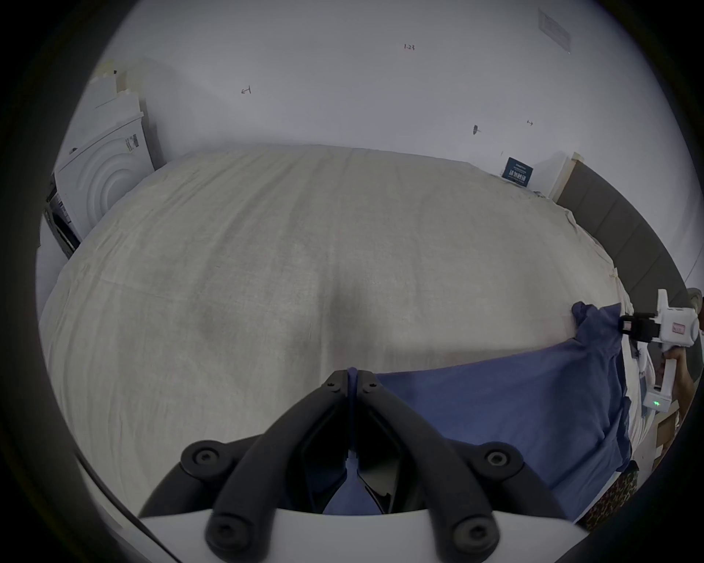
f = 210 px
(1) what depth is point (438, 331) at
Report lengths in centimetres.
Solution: 22.9 cm.
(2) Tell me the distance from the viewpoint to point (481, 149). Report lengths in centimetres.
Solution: 69.5 cm.
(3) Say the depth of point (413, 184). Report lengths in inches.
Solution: 18.8 in.
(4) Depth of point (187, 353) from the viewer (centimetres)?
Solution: 18.0 cm.
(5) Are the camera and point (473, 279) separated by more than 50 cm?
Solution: No.
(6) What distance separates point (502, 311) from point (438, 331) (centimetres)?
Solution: 12.3 cm.
